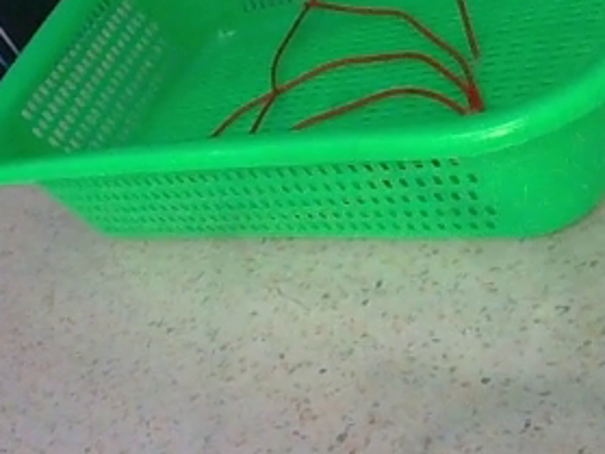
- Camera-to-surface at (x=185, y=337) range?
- 0.442 m
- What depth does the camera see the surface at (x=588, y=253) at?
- 0.378 m
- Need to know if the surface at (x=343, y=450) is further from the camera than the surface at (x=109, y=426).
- nope
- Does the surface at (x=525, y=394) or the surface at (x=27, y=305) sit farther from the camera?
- the surface at (x=27, y=305)
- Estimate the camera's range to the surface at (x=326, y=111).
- 0.517 m
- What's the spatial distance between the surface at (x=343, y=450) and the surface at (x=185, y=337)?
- 0.123 m
